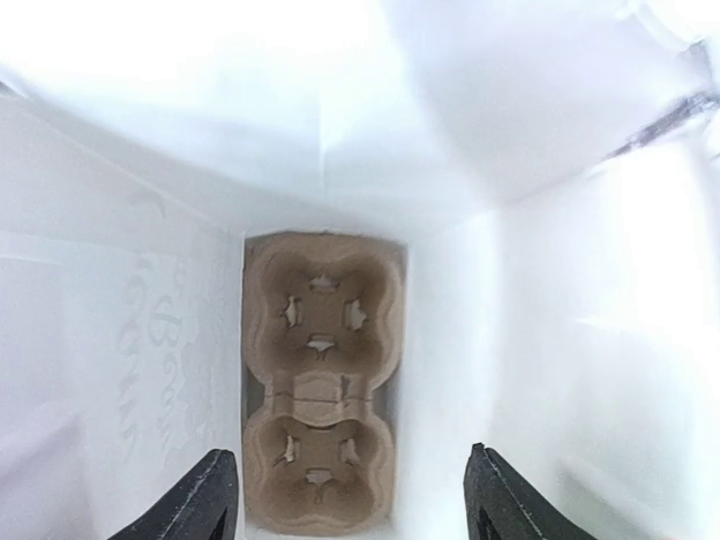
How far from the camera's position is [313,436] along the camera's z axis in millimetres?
288

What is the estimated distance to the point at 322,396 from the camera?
25.2cm

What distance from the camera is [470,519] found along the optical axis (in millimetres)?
92

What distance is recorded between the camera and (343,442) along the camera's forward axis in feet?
0.947

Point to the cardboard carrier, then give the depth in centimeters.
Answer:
(321, 380), 25.4 centimeters

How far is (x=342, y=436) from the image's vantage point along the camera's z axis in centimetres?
28.9

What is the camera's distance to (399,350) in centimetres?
26.5

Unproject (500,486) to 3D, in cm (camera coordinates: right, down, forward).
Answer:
(3.2, 4.9, 7.6)

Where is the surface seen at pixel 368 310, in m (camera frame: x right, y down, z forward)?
(0.006, 0.030, 0.287)

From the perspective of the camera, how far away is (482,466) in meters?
0.088

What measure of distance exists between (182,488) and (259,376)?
182 mm

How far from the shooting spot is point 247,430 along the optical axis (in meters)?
0.247

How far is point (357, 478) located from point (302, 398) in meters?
0.095
